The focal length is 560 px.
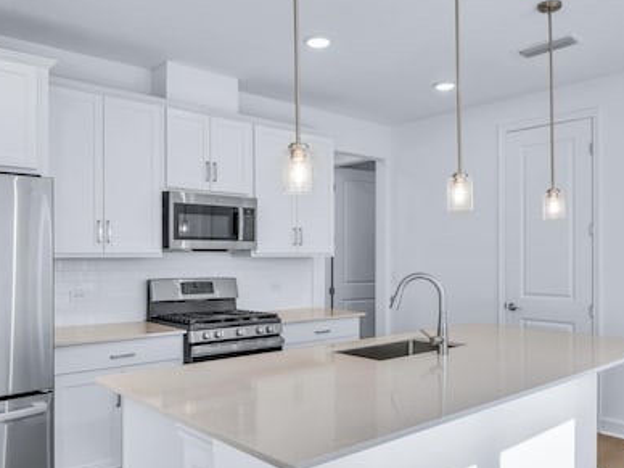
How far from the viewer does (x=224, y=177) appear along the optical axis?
4.03 metres

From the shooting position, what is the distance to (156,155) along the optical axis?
368cm

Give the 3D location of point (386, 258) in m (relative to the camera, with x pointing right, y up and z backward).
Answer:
(0.75, -0.25, -5.71)

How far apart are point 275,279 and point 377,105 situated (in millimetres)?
1780

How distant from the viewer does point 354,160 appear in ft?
19.0

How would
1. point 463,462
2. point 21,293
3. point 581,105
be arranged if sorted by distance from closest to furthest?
point 463,462
point 21,293
point 581,105

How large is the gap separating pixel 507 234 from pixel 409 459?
3.31 m

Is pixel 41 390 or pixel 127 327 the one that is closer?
pixel 41 390

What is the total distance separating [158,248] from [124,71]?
1257mm

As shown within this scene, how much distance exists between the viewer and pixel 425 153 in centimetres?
554

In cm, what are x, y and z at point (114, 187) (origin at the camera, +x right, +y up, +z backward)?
(-124, 29, -350)

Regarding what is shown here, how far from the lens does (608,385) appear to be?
4.27 metres

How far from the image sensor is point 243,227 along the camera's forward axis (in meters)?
4.07

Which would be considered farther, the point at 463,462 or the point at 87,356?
the point at 87,356

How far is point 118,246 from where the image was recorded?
3.51 meters

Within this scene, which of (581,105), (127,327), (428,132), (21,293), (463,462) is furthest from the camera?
(428,132)

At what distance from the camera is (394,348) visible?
290 cm

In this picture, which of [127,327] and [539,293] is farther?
[539,293]

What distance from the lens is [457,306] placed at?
5226 millimetres

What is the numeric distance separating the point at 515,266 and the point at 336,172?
231cm

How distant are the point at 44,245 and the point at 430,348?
202 centimetres

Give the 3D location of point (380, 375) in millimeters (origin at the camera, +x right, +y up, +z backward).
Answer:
(260, -544, -2147)

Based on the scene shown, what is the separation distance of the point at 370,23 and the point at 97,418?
2758 millimetres
